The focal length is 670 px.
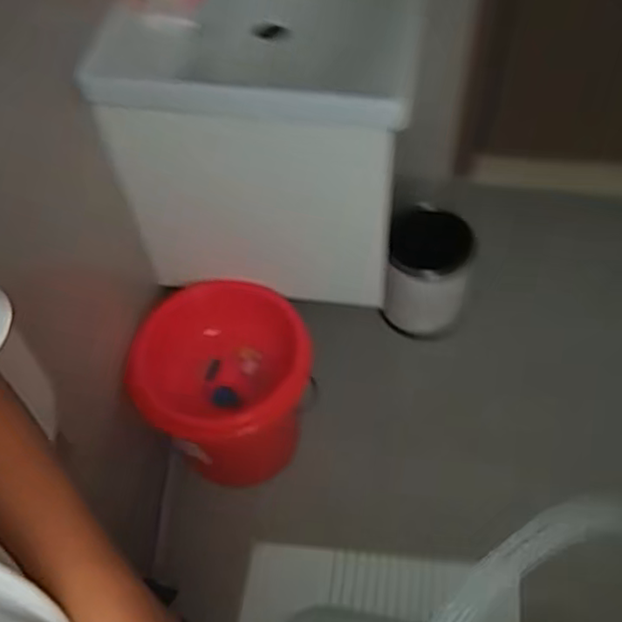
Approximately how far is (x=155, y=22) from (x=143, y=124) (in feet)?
0.539

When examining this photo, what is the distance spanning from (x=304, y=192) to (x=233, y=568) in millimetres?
842

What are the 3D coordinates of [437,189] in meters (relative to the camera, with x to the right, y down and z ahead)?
(0.393, -0.374, 2.031)

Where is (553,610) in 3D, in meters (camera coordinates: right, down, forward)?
(0.548, 0.676, 1.447)

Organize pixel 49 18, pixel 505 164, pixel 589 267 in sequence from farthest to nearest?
pixel 505 164, pixel 589 267, pixel 49 18

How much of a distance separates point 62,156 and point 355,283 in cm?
59.9

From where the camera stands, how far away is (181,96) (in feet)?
3.523

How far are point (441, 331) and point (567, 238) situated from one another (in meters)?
0.443

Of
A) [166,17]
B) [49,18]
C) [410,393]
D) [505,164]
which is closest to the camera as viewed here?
[49,18]

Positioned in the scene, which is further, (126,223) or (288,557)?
(288,557)

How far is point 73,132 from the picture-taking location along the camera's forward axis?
117.9cm

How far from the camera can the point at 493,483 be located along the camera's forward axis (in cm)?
144.1

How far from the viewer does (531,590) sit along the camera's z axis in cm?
148.5

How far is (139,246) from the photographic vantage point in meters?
1.397

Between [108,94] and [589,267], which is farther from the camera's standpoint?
[589,267]

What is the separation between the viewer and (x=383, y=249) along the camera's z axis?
1.361 meters

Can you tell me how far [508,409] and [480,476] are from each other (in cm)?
16.3

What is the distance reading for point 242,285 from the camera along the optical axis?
1.450 meters

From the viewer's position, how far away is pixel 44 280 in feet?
4.560

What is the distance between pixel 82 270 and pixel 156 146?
351 millimetres

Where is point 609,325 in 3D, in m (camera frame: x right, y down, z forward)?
(0.784, 0.039, 1.677)

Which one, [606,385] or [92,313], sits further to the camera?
[606,385]

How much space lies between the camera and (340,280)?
1.418 m
